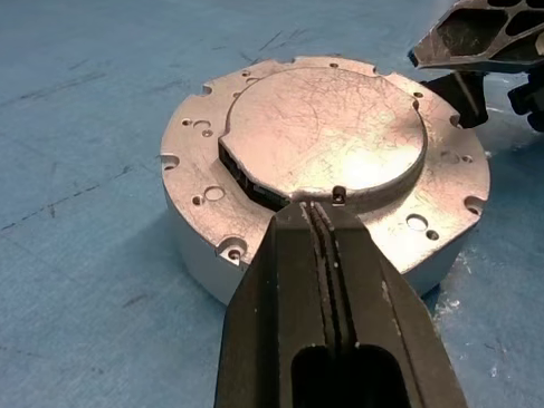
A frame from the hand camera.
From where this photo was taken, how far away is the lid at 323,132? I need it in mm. Roughly 124 millimeters.
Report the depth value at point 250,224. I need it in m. Maybe 0.114 meters.
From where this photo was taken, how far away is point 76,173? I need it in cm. I'd say 16.9 centimeters.
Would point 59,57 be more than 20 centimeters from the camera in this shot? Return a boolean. True
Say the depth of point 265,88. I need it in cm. I'd estimate 13.7 centimeters.
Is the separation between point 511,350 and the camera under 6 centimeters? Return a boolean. False
